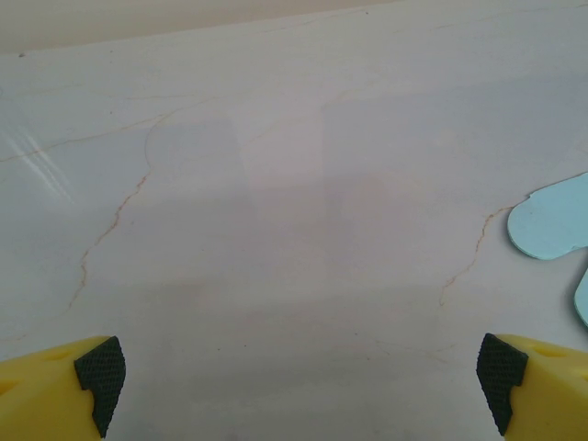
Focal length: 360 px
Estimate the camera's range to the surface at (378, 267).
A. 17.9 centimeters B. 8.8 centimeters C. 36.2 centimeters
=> A. 17.9 centimeters
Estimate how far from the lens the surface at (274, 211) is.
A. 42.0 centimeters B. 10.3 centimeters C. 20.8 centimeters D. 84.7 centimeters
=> C. 20.8 centimeters
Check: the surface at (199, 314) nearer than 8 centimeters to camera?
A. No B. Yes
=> A. No
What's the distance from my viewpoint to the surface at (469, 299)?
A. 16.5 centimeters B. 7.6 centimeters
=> A. 16.5 centimeters
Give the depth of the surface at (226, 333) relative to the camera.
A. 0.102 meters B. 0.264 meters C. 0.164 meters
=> C. 0.164 meters
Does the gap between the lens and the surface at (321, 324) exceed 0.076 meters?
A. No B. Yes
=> B. Yes
